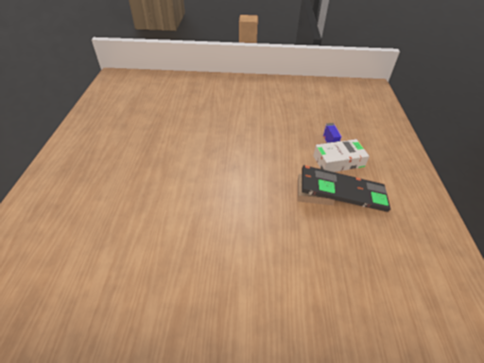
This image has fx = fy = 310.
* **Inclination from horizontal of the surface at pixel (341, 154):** 1 deg
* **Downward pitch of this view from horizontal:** 46 deg
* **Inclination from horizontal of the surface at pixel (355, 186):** 10 deg
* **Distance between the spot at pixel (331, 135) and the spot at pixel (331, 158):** 0.10m
